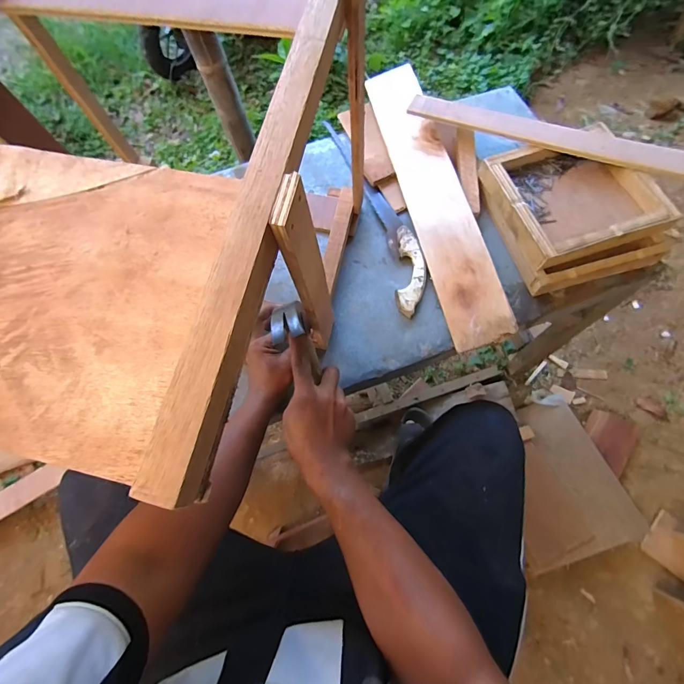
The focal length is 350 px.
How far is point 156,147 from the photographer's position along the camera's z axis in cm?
173.6

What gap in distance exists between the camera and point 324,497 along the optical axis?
15.19 inches

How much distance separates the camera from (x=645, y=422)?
1.02 m

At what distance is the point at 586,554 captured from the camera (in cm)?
91.0

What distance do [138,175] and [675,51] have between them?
2395mm

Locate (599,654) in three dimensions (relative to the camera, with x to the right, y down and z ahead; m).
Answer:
(0.626, 0.758, 0.856)

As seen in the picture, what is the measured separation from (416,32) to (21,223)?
6.755 ft

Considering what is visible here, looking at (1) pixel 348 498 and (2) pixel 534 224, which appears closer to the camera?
(1) pixel 348 498

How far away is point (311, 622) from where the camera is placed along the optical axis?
1.314 feet

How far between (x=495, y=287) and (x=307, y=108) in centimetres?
41.4

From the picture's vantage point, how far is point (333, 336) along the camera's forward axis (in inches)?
23.97

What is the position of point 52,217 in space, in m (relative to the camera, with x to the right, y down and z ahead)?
(-0.255, -0.109, 0.310)

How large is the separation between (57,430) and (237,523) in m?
0.87

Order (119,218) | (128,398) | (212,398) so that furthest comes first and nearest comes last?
1. (119,218)
2. (128,398)
3. (212,398)

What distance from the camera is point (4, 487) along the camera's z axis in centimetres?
106.5

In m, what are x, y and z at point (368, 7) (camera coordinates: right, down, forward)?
(0.143, -1.803, 1.901)

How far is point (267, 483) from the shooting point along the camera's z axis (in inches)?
40.94

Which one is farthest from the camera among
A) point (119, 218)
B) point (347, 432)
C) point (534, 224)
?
point (534, 224)

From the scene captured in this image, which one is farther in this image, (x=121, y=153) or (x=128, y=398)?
(x=121, y=153)

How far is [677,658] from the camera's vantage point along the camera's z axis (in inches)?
33.61

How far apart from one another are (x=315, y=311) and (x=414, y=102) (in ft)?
1.70

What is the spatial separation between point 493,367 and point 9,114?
1.19 m

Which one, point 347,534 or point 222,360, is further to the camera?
point 347,534
